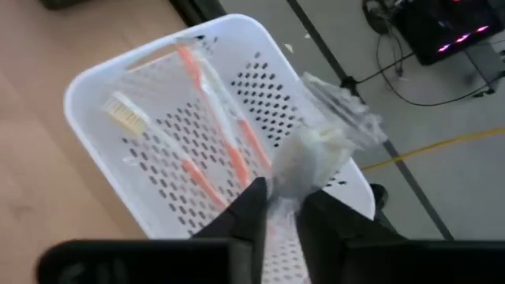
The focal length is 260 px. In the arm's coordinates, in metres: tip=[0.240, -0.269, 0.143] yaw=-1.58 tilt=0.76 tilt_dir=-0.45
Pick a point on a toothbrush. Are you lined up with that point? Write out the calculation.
Toothbrush: pixel (120, 106)
Where the gripper would land, going straight down: (209, 207)
Offset right in the image ≈ -0.080 m
Offset up in the image ≈ 0.067 m
Image right, in the arm's axes = (cos(yaw), sin(yaw)) = (cos(-1.58), sin(-1.58)) = (-0.009, -1.000)
Image up, in the arm's axes = (-sin(yaw), cos(yaw)) = (1.000, -0.009)
Move = offset right · image right + offset up · image up = -0.080 · (-0.009, -1.000) + 0.067 · (1.000, -0.009) = (0.068, 0.079) m
Goal = tip + move = (0.240, -0.269) + (0.068, 0.079) = (0.308, -0.190) m
Length of the move = √(0.068² + 0.079²) = 0.104 m
Lined up (within 0.02 m)? 0.104 ≥ 0.02, so no
